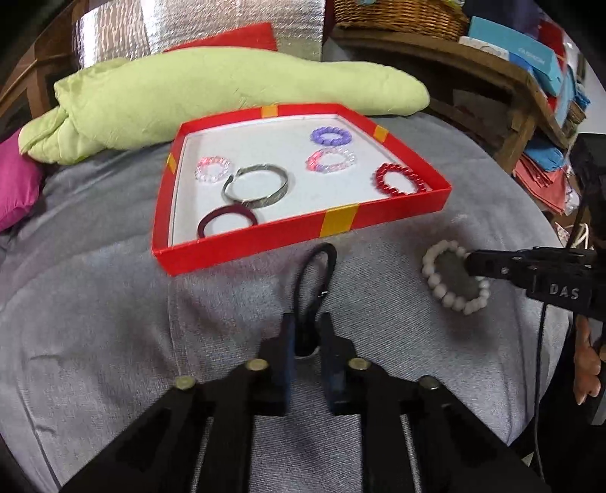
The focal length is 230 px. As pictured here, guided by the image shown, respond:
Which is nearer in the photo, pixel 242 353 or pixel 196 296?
pixel 242 353

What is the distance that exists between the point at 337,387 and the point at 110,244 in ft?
0.791

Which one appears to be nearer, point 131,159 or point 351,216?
point 351,216

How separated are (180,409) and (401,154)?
0.303 meters

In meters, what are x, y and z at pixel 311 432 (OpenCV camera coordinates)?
(0.005, 0.093, 0.100)

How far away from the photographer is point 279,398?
66 millimetres

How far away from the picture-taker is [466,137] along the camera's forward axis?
1.322 feet

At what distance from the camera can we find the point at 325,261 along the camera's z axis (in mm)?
165

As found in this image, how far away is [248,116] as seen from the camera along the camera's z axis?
1.017 ft

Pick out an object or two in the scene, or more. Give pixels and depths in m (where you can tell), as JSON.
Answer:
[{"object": "white bead bracelet", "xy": [452, 283]}, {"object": "pink cushion", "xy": [14, 182]}, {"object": "black loop band", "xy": [316, 273]}, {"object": "long green cushion", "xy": [212, 90], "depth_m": 0.263}, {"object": "wooden shelf", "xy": [492, 72]}, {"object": "red tray", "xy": [242, 248], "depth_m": 0.159}]

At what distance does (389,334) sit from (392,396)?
7.6 cm

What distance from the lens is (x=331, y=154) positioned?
0.252 meters

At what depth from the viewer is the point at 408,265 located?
164mm

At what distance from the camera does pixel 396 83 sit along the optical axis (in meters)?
0.341

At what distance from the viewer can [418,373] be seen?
0.117 metres

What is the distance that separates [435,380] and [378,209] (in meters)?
0.136

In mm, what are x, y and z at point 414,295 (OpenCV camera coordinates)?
(78, 25, 148)

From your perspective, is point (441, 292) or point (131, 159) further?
point (131, 159)
